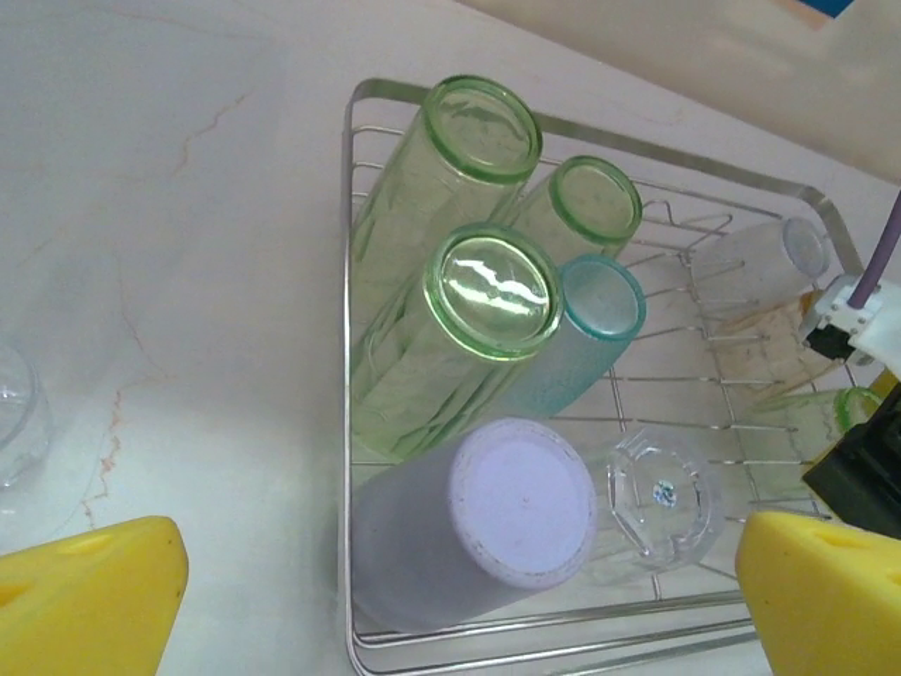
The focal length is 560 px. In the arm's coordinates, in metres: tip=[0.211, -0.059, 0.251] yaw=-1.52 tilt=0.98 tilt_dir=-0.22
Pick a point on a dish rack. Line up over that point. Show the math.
Dish rack: at (583, 627)
Where the gripper would land: (292, 597)
Error right in the image: about 0.179 m
Error up in the image: about -0.015 m
Image right, in the arm's axes = (cos(yaw), sin(yaw)) = (cos(-1.52), sin(-1.52)) = (0.051, -0.999)
Image up, in the arm's axes = (-sin(yaw), cos(yaw)) = (0.999, 0.051)
Move = error right * image right + error up * image up = 0.179 * (0.051, -0.999) + (-0.015) * (0.999, 0.051) = (-0.006, -0.180) m
Target = tip + move = (0.211, -0.059) + (-0.006, -0.180) = (0.205, -0.239) m
Length of the move = sqrt((-0.006)^2 + (-0.180)^2) = 0.180 m
Already lined up (within 0.02 m)? 0.180 >= 0.02, so no
